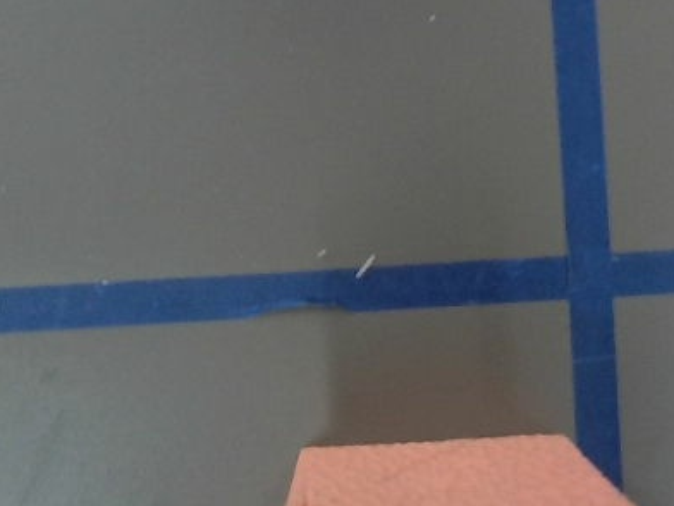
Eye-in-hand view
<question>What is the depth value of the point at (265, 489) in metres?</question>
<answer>0.178 metres</answer>
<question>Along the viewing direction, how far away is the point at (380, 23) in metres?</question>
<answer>0.176 metres</answer>
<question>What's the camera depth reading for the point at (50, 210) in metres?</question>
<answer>0.179 metres</answer>
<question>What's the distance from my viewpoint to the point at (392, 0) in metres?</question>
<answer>0.176 metres</answer>
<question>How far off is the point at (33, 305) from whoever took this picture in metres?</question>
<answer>0.179 metres</answer>
